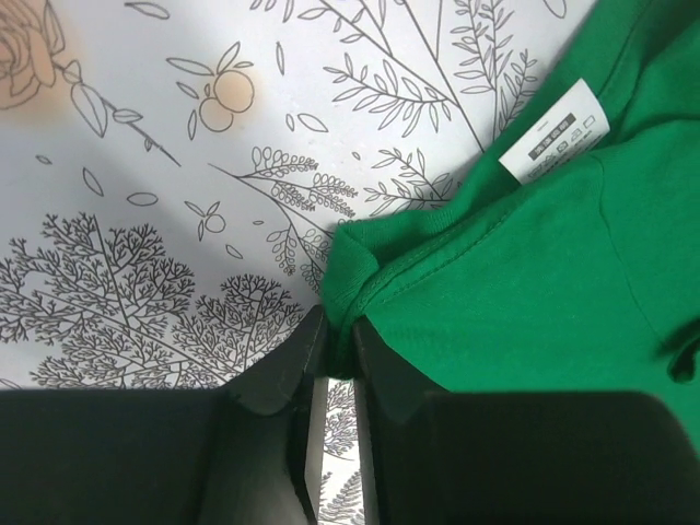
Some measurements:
Seen from the camera, pixel x=505, y=293 lies at a depth of 16 centimetres.
Seen from the camera, pixel x=289, y=196 lies at a depth of 13 centimetres.
Seen from the camera, pixel x=611, y=197 lies at a depth of 15 centimetres.
Seen from the camera, pixel x=182, y=90 lies at a depth of 10 centimetres.
Seen from the camera, pixel x=522, y=35 lies at a depth of 12 centimetres.
Seen from the camera, pixel x=396, y=185 lies at a depth of 13 centimetres.
In the real scene, pixel x=611, y=197 and pixel x=396, y=185 are separated by 8 centimetres, point to point.
Judging by eye, pixel x=428, y=96 is 12 centimetres from the camera.
